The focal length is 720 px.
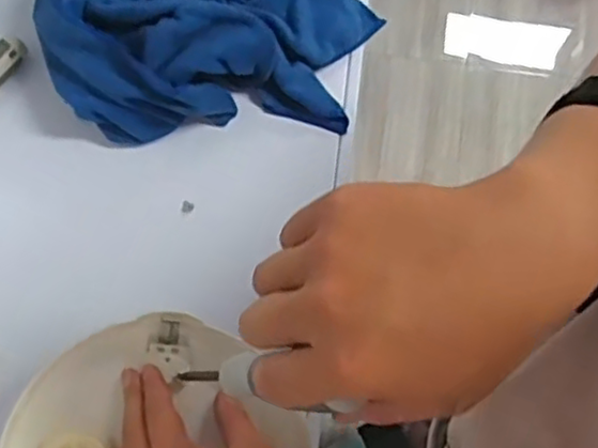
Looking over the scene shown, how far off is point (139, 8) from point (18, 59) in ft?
0.411

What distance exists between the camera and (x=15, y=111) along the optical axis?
0.581 metres

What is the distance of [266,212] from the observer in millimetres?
603

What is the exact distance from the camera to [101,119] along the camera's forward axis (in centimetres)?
55.6

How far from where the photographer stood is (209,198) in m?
0.599

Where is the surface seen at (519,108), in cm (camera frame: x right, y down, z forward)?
(47.3, -25.1, 160.6)

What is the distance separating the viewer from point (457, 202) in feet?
0.957

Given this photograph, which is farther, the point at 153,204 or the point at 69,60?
the point at 153,204

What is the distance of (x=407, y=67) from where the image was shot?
160.9 centimetres

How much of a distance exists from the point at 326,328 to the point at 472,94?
1.412 meters

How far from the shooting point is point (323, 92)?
59.7 cm

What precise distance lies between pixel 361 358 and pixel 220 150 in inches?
13.69

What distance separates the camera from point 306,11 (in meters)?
0.580

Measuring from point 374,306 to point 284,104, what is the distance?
348 mm

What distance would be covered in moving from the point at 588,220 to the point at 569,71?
5.243 feet

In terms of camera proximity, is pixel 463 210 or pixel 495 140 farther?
pixel 495 140

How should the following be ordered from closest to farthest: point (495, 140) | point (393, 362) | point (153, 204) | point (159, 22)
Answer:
1. point (393, 362)
2. point (159, 22)
3. point (153, 204)
4. point (495, 140)

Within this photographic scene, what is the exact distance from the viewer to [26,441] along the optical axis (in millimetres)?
464

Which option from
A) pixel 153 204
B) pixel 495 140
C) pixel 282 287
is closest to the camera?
pixel 282 287

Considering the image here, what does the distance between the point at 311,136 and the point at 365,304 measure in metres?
0.341

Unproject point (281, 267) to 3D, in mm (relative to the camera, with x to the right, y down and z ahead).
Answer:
(-8, 19, 309)

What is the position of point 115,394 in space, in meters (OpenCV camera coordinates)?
(-0.128, 0.118, 0.496)
